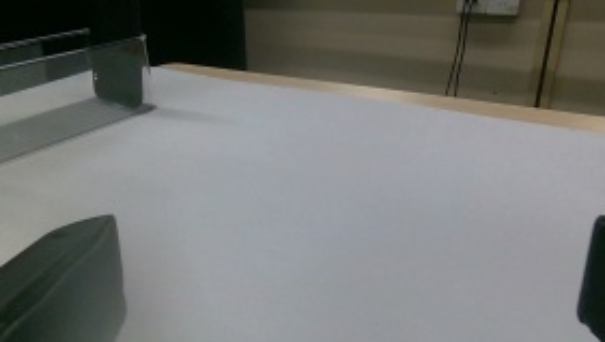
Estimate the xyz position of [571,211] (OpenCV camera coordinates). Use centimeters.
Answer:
(15.8, 2.4, 27.0)

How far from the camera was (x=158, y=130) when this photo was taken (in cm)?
43.1

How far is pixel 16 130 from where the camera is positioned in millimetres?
379

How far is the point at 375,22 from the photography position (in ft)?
5.180

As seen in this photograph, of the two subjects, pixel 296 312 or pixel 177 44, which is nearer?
pixel 296 312

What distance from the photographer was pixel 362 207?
289 millimetres

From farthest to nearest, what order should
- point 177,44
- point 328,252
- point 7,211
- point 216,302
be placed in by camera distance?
point 177,44 → point 7,211 → point 328,252 → point 216,302

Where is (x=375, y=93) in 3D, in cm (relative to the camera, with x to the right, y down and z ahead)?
(8.6, -9.0, 55.3)

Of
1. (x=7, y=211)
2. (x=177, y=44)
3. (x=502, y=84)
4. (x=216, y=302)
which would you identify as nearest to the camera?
(x=216, y=302)

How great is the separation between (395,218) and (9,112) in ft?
1.017

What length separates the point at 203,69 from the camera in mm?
700

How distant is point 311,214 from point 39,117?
0.257 metres

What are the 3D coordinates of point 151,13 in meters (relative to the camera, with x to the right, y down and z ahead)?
(-0.384, -0.400, 1.221)

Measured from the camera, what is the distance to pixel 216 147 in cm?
38.7

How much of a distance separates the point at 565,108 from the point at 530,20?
0.289 meters

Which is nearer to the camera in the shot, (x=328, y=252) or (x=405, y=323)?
(x=405, y=323)

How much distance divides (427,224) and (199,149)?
20.2 centimetres

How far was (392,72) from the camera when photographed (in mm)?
1615

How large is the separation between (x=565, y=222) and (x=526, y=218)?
20mm

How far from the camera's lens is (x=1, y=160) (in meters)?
0.374

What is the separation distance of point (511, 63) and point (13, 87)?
1390mm

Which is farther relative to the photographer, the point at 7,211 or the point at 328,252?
the point at 7,211

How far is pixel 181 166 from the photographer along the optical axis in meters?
0.358
